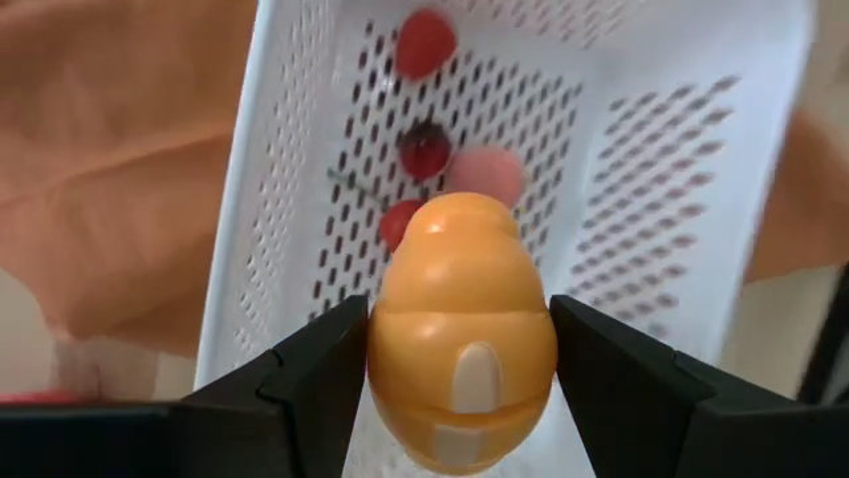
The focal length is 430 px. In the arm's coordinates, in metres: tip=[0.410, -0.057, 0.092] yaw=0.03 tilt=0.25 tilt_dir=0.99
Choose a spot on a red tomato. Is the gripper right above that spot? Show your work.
Red tomato: at (395, 218)
Spot straight below the gripper: (466, 317)
Offset right in the image ≈ -0.012 m
Offset up in the image ≈ 0.019 m
Image right, in the arm's axes = (cos(yaw), sin(yaw)) = (cos(0.03), sin(0.03)) = (1.000, 0.030)
Image up, in the arm's axes = (-sin(yaw), cos(yaw)) = (-0.030, 1.000)
Move = offset right × image right + offset up × image up = -0.012 × (1.000, 0.030) + 0.019 × (-0.030, 1.000) = (-0.013, 0.019) m
New position = tip + move = (0.410, -0.057) + (-0.013, 0.019) = (0.397, -0.038) m
Distance to move = √((-0.013)² + 0.019²) = 0.023 m
Lined up (within 0.02 m)? 0.023 ≥ 0.02, so no
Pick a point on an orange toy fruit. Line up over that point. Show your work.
Orange toy fruit: at (460, 332)
Spot straight below the gripper: (466, 317)
Offset right in the image ≈ -0.007 m
Offset up in the image ≈ 0.005 m (measured in the arm's xy plane; from this camera angle, the point appears below the landing spot)
Image right, in the arm's axes = (cos(yaw), sin(yaw)) = (cos(0.03), sin(0.03)) = (1.000, 0.030)
Image up, in the arm's axes = (-sin(yaw), cos(yaw)) = (-0.030, 1.000)
Move = offset right × image right + offset up × image up = -0.007 × (1.000, 0.030) + 0.005 × (-0.030, 1.000) = (-0.007, 0.005) m
New position = tip + move = (0.410, -0.057) + (-0.007, 0.005) = (0.403, -0.052) m
Distance to move = √((-0.007)² + 0.005²) = 0.009 m
Lined up before the move (within 0.02 m)? 0.009 < 0.02, so yes
